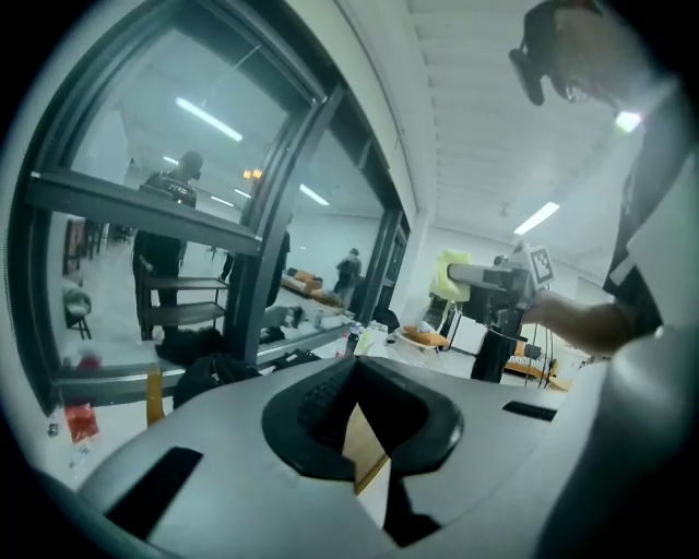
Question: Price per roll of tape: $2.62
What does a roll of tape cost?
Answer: A roll of tape costs $2.62.

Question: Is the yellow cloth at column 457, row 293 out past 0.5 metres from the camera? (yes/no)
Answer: no

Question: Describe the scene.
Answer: A fisheye view shows a bright white room with long ceiling lights and a large dark-framed window on the left. Reflections or views of people and furniture appear in the glass, while a person at the right is near a grey mechanical device with something yellow at its end. A pale grey gripper body with a dark opening fills the foreground.

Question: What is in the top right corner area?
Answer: It is a person leaning into view, partly cut off by the edge of the picture.

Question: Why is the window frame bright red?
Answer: It isn't red; it's dark grey.

